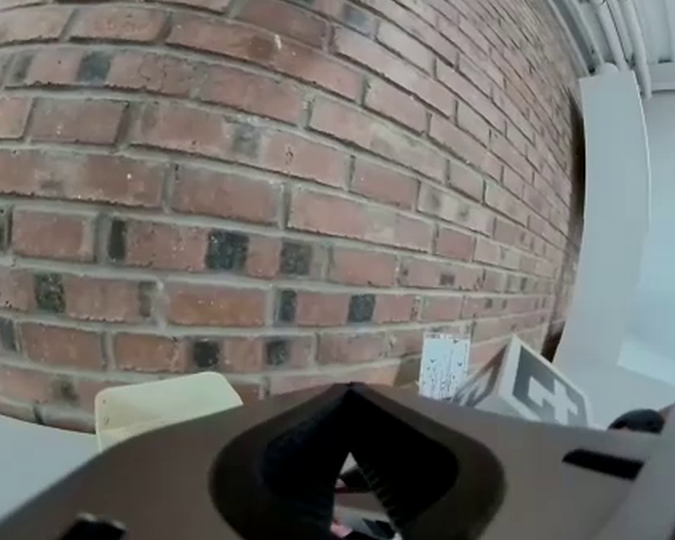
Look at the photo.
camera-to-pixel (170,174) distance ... 7.9 in
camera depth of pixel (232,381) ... 10.4 in
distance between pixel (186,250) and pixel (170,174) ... 3.0 in
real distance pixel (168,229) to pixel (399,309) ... 12.6 in
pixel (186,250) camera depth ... 8.7 in
